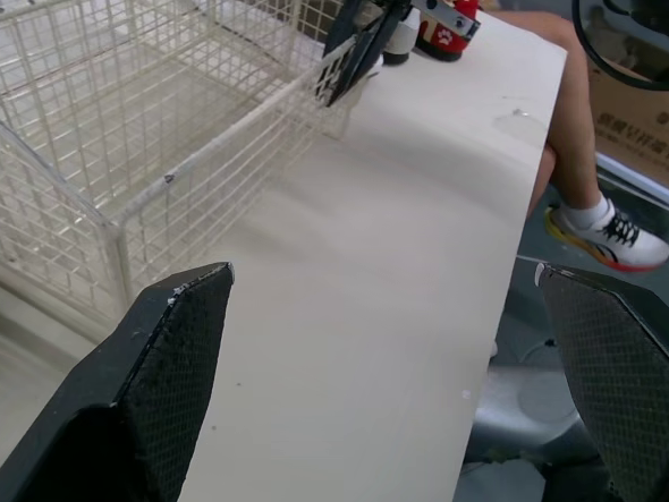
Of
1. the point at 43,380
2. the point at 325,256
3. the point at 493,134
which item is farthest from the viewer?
the point at 493,134

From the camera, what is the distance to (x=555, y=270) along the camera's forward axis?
9.5cm

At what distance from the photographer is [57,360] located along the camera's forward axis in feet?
0.718

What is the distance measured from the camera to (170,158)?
0.321 m

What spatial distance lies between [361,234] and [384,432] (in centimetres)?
13.9

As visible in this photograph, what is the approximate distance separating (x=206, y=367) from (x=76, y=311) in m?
0.189

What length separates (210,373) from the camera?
86mm

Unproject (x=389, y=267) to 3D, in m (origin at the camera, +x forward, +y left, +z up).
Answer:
(0.309, -0.038, -0.012)

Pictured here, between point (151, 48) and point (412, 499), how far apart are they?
0.403 metres

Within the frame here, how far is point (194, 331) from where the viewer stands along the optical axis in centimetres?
7.8

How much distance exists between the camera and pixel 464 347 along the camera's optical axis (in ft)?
0.928

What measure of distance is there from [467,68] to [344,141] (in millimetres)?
254

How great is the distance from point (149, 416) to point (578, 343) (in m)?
0.076

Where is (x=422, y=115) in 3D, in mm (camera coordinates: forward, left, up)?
(445, -89, 137)

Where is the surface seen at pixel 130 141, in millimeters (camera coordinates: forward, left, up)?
(319, 145, 78)

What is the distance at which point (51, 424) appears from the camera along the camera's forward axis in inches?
2.21

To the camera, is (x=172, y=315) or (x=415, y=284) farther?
(x=415, y=284)

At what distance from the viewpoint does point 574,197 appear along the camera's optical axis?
973 mm

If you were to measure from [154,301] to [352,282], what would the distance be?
224 mm

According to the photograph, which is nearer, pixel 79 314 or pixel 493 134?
pixel 79 314

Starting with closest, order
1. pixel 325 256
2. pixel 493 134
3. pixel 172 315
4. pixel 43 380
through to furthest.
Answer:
pixel 172 315
pixel 43 380
pixel 325 256
pixel 493 134

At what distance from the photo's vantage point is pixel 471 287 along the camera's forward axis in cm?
31.7

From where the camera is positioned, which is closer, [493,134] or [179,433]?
[179,433]
